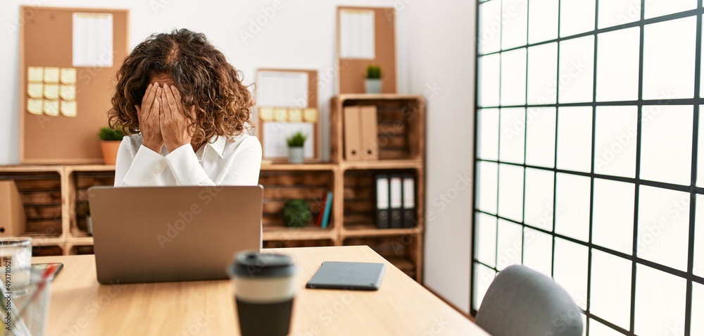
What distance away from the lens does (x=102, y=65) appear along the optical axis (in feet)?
12.3

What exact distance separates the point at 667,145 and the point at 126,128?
1946mm

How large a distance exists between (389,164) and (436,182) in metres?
0.33

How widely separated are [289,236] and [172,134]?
6.42 ft

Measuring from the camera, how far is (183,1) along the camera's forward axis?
3.87 metres

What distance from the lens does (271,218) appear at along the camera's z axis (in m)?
4.10

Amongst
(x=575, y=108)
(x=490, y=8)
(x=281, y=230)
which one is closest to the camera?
(x=575, y=108)

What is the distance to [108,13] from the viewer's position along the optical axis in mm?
3764

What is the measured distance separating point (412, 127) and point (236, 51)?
1324 mm

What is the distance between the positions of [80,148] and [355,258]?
2.68 meters

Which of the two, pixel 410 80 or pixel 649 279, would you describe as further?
pixel 410 80

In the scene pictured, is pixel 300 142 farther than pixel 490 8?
Yes

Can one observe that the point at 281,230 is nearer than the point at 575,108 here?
No

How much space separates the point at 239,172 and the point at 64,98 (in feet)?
7.40

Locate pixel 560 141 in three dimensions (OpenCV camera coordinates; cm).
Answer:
(94, -12, 262)

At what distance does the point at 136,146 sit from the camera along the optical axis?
81.2 inches

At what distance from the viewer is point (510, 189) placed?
307 cm

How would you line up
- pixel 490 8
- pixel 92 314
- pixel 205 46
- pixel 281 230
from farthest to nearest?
1. pixel 281 230
2. pixel 490 8
3. pixel 205 46
4. pixel 92 314

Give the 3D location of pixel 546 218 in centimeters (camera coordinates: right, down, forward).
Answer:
(91, 24, 275)

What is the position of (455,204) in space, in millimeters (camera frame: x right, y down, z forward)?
(640, 226, 3607)

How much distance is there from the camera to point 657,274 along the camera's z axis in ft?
6.79

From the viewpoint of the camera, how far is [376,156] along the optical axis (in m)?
3.93

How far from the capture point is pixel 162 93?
189cm
